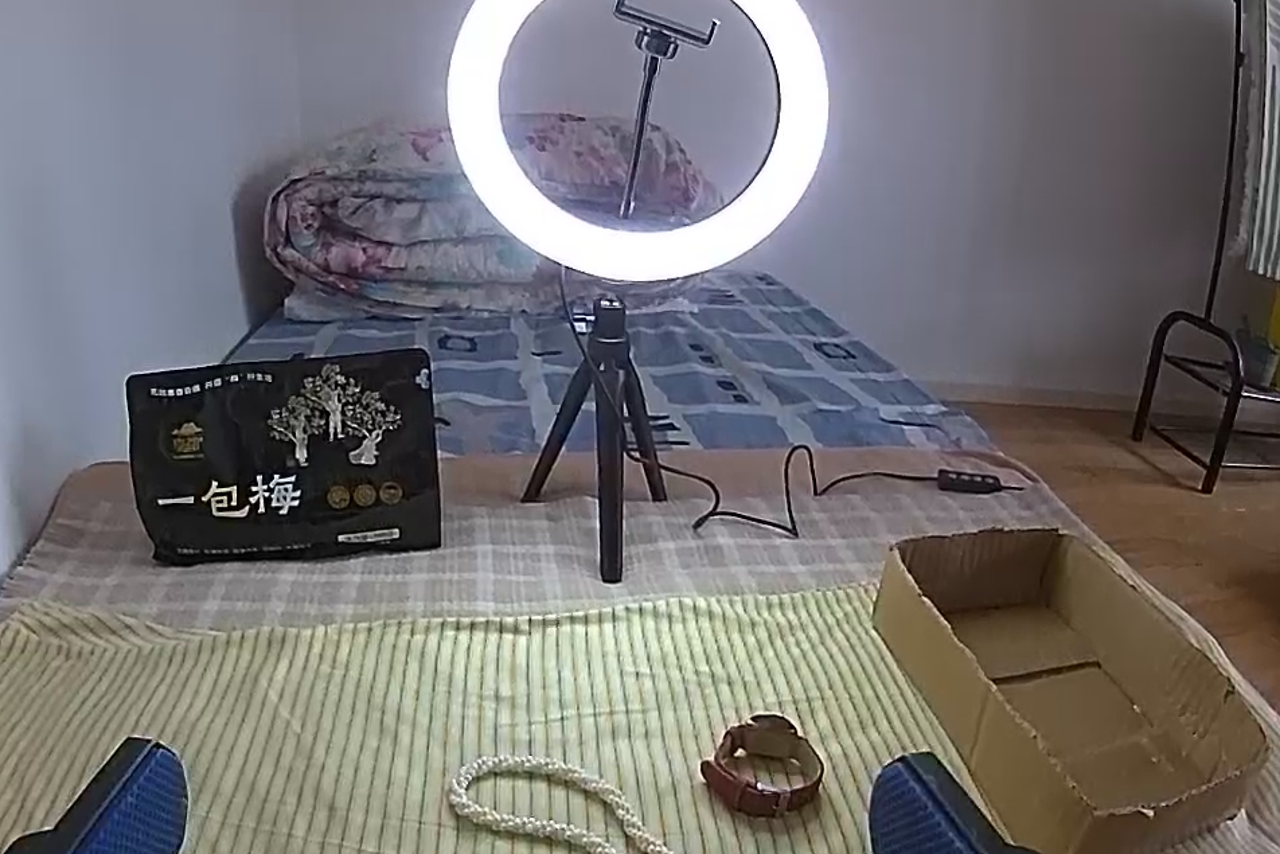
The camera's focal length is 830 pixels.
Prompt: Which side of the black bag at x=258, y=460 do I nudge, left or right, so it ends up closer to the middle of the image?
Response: left

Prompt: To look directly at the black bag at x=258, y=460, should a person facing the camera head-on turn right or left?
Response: right

